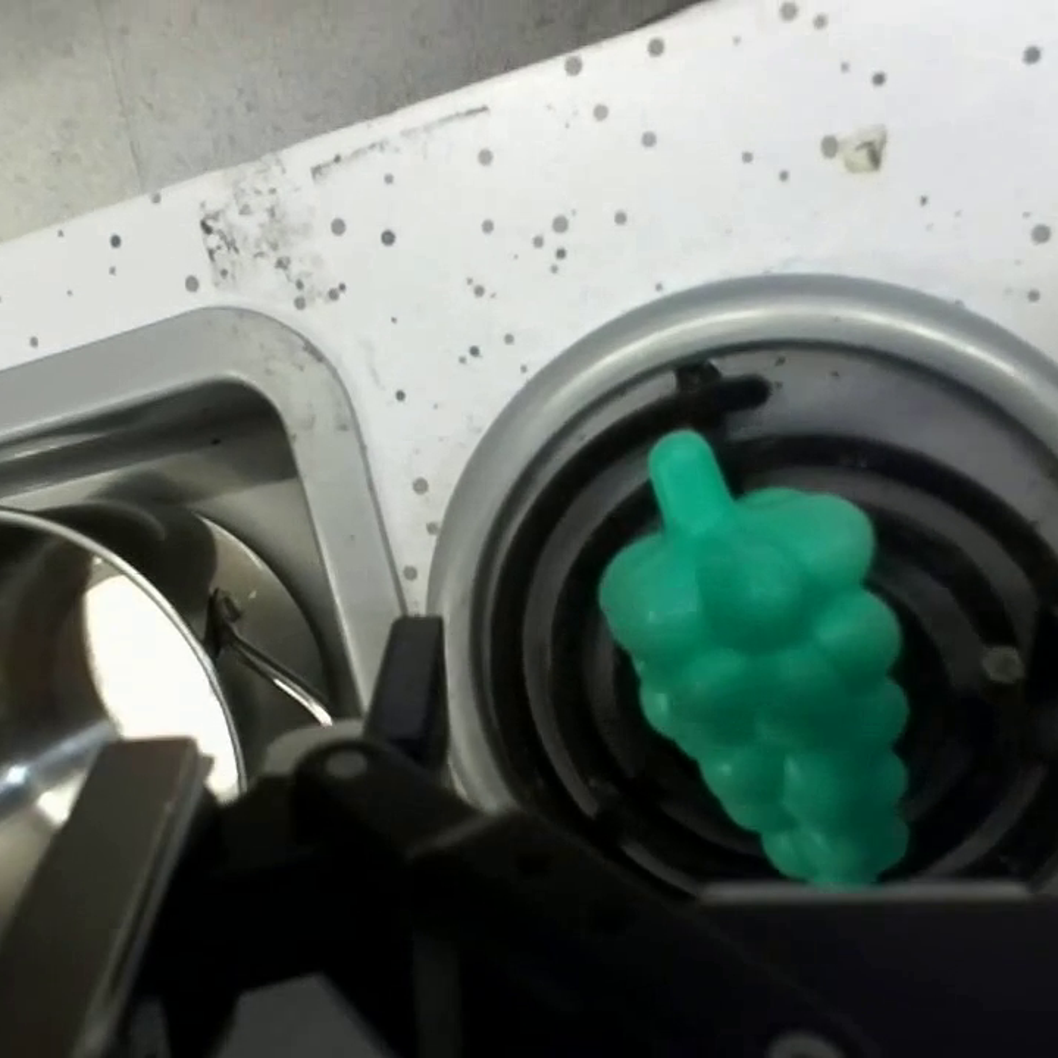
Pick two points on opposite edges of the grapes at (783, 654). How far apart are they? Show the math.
Real size ≈ 4.5 cm
Edge pixels: (638, 694), (900, 623)
Apparent size = √((900 − 638)² + (694 − 623)²) = 271 px
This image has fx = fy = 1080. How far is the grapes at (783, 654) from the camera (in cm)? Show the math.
Depth = focal length × real size ÷ apparent size = 1080 × 4.5 ÷ 271 = 17.9 cm
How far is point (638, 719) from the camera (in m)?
0.21
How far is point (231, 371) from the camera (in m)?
0.23
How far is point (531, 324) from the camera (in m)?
0.21
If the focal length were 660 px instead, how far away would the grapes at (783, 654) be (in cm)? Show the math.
Depth = focal length × real size ÷ apparent size = 660 × 4.5 ÷ 271 = 11.0 cm
